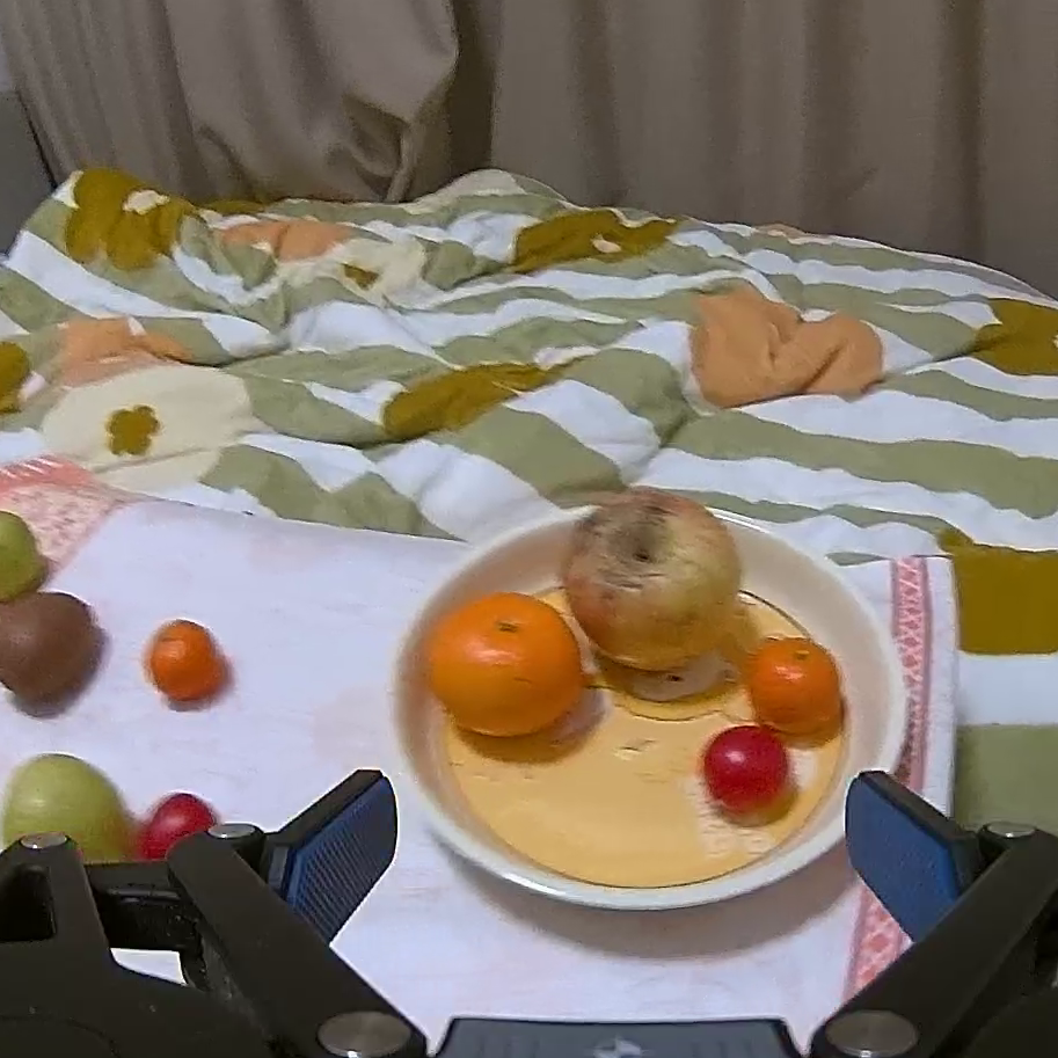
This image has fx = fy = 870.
> From the camera's viewpoint, should the green apple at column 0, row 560 be moved right or left to close the sideways gap to the small red fruit at column 748, row 764? Format: JSON
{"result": "right"}
> A crop window starts centred on the image; to bring it closer to the cream bowl at column 805, row 585, should it slide right or left? Format: JSON
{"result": "right"}
> With left and right reversed by mistake, which of the small red fruit at column 748, row 764 or the green apple would be picked as 'the one on the right'? Format: JSON
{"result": "the green apple"}
